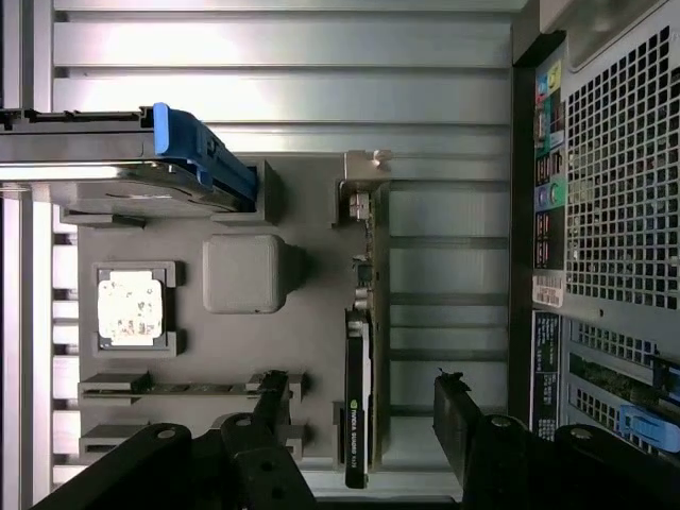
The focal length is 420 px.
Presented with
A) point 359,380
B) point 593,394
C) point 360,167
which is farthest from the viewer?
point 593,394

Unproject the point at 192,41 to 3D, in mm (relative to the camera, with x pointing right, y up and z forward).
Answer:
(-104, 156, 296)

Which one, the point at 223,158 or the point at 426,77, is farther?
the point at 426,77

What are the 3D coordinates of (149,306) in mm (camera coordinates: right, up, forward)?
(-126, -31, 278)

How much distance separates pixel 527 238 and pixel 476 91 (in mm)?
109

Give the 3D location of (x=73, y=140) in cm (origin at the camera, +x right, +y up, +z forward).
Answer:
(-9.1, 4.1, 14.1)

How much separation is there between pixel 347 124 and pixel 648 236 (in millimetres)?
194

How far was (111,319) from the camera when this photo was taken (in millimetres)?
278

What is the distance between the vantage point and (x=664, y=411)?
0.529 feet

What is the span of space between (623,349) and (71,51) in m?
0.401

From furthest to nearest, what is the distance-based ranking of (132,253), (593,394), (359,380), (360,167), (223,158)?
1. (132,253)
2. (593,394)
3. (359,380)
4. (223,158)
5. (360,167)

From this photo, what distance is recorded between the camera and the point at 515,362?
0.278m

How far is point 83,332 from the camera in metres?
0.294

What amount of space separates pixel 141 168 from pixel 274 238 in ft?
0.170

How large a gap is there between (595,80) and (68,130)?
237 mm

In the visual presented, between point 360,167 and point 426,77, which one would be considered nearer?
point 360,167

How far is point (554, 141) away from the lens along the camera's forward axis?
249mm

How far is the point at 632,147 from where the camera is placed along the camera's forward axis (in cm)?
18.1

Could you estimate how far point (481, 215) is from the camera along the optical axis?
29.3 centimetres

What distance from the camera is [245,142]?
29.8cm

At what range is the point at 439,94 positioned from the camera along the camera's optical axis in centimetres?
29.3

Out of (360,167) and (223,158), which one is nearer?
(360,167)

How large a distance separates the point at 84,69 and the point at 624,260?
0.361m
